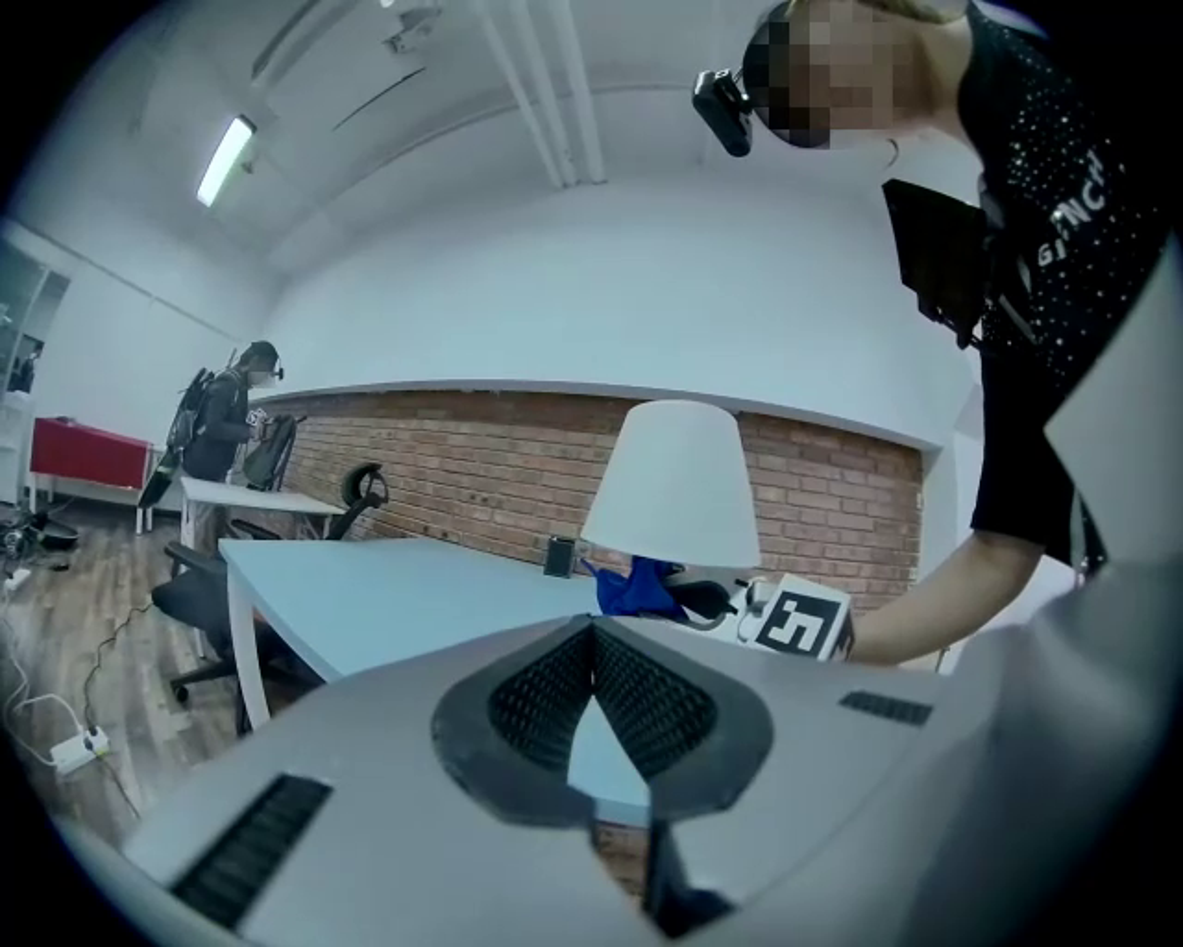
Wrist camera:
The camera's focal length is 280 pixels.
Measured across, the lamp shade comes to 16.3 cm.
The actual distance between the blue cloth at (634, 592) and the lamp shade at (675, 491) is close to 11.1 cm.
